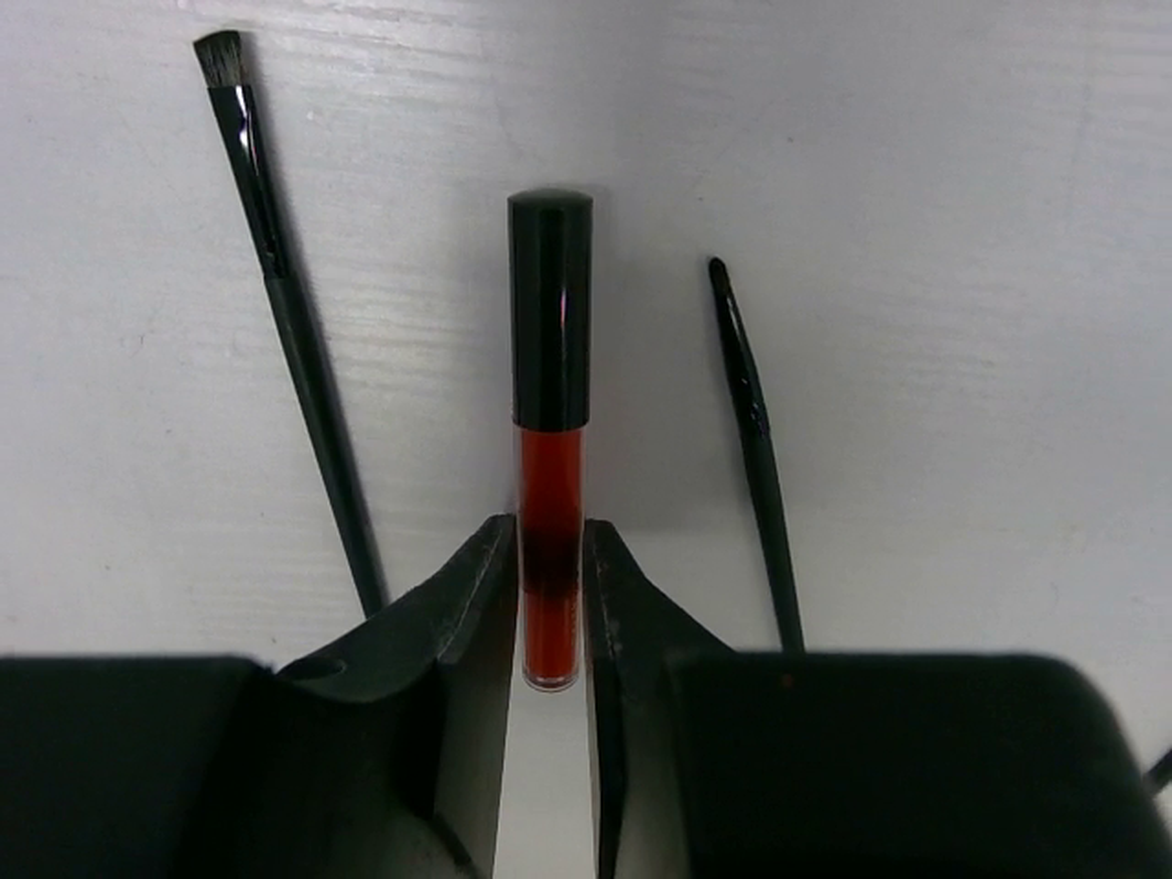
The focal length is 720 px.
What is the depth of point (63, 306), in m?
0.127
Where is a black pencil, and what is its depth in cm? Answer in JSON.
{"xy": [742, 376], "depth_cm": 13.3}
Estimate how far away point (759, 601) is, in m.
0.163
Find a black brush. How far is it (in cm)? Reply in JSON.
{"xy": [222, 59], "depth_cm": 10.7}
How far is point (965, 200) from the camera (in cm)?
12.0
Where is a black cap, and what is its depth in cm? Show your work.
Position in the image: (546, 218)
Opposite edges: (511, 310), (588, 310)
Size in the image = 588 - 511 = 77 px
Real size: about 1.2 cm
Distance from the camera = focal length * real size / size in the image = 720 * 1.2 / 77 = 11.2 cm
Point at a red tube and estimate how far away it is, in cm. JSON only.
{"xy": [552, 456], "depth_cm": 12.3}
